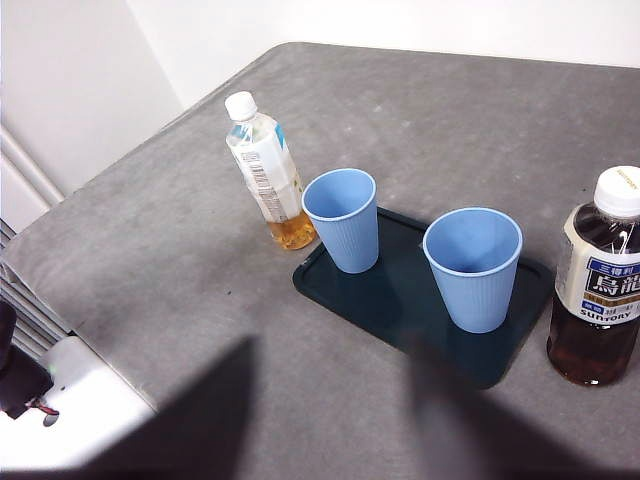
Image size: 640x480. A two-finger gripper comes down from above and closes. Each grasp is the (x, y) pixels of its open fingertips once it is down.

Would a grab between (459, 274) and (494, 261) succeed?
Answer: No

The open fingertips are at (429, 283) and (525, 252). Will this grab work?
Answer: Yes

